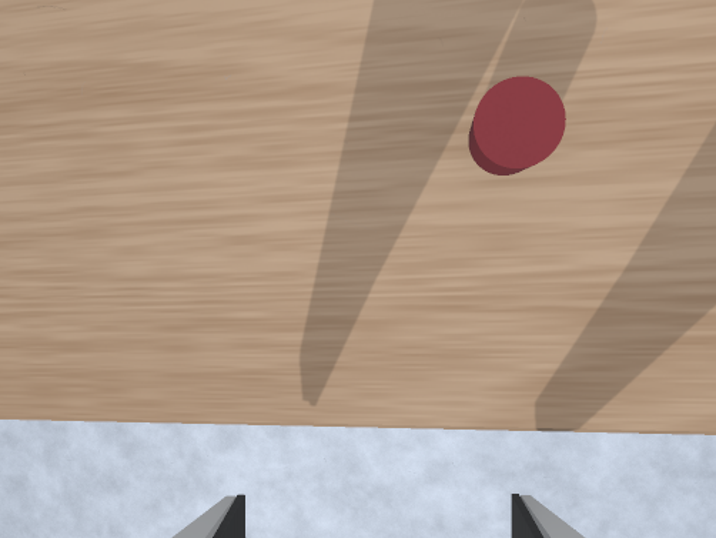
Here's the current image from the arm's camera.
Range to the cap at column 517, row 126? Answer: About 101 millimeters
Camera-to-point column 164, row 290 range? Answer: About 152 millimeters
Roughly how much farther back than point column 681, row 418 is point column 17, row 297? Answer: About 36 millimeters
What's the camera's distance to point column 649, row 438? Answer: About 709 millimeters
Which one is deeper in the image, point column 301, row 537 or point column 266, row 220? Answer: Point column 301, row 537
